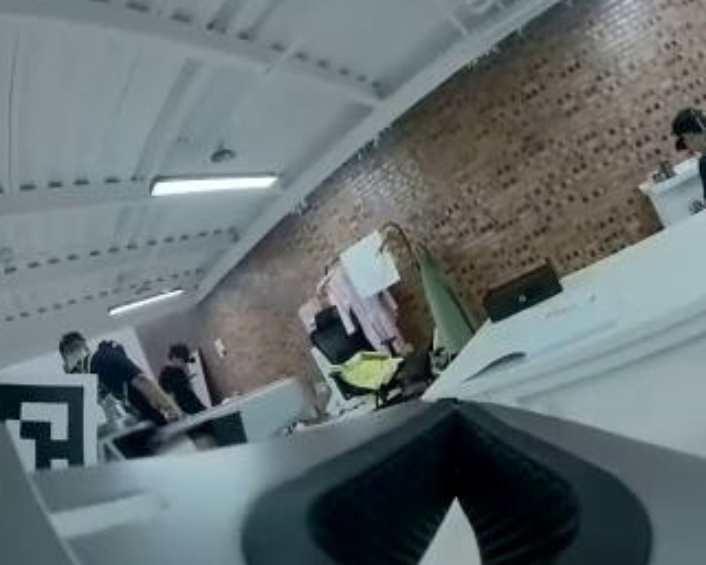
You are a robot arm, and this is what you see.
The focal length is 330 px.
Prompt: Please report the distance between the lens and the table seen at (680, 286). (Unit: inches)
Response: I'd estimate 14.9 inches.

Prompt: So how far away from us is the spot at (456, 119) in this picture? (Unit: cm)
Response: That's 251.8 centimetres.

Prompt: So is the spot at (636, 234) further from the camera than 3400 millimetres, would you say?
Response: no

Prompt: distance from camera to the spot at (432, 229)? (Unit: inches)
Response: Close to 116.1 inches.

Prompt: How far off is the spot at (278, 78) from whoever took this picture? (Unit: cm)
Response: About 240.4 centimetres.

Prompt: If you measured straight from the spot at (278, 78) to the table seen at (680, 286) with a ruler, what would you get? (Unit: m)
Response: Approximately 2.842 metres.

